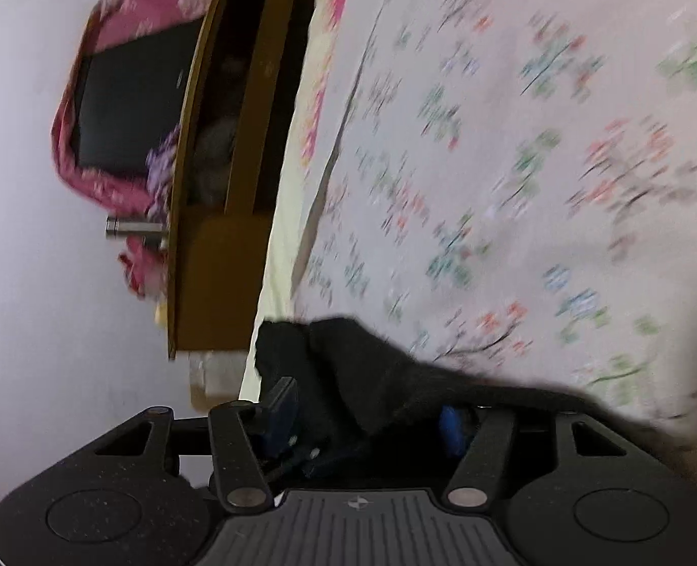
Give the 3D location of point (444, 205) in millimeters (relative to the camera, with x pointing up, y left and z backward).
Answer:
(39, -48, -182)

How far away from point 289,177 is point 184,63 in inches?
33.72

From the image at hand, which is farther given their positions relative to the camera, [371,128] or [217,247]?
[217,247]

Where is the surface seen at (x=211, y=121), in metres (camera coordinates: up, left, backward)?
(0.374, 0.317, -0.777)

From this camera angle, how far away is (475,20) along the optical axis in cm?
15.3

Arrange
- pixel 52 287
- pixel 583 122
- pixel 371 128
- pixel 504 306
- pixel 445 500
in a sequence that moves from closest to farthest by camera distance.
pixel 445 500, pixel 583 122, pixel 504 306, pixel 371 128, pixel 52 287

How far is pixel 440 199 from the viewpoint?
184 mm

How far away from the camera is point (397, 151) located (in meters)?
0.22

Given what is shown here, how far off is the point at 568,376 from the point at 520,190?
75mm

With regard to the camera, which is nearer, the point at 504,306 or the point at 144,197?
the point at 504,306

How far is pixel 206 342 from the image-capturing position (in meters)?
0.94

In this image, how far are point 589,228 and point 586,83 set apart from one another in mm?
56

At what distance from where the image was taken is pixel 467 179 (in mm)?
166

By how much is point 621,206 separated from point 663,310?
3.6 centimetres

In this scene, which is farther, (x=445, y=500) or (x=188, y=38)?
(x=188, y=38)

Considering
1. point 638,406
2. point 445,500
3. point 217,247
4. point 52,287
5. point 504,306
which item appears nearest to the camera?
point 445,500

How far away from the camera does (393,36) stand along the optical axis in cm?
22.7

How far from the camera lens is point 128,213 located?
3.099 feet

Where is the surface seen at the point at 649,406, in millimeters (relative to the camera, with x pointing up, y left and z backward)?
(-35, -86, -78)

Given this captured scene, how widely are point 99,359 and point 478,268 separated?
1.50 m

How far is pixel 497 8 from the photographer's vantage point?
0.14 meters

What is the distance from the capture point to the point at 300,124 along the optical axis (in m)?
0.39

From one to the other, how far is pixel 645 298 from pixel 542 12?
0.12 m
